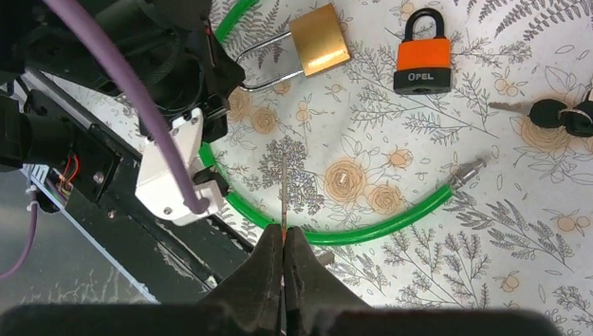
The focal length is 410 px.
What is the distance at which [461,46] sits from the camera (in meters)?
0.350

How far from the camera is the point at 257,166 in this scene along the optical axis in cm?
42.5

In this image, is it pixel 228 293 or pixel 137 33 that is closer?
pixel 228 293

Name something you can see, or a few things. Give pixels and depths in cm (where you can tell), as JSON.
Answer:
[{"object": "thin key", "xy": [284, 199]}, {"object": "orange OPEL padlock", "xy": [422, 55], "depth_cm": 34.2}]

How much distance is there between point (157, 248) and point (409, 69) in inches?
13.15

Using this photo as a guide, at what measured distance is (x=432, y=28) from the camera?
14.18 inches

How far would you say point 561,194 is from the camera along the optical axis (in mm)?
315

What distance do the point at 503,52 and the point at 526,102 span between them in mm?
45

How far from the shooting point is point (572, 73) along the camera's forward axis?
317 millimetres

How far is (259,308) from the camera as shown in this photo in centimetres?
7.4

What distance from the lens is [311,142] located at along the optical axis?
0.402 meters

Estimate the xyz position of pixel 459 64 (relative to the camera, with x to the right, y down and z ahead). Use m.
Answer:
(0.137, -0.087, 0.350)

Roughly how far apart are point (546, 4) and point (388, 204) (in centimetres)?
20.1

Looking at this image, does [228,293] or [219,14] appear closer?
[228,293]

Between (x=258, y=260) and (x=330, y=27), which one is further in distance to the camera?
(x=330, y=27)

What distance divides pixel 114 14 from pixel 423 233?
28.4cm

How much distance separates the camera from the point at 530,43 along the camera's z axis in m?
0.330

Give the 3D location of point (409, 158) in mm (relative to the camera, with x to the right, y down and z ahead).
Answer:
(99, -8, 363)
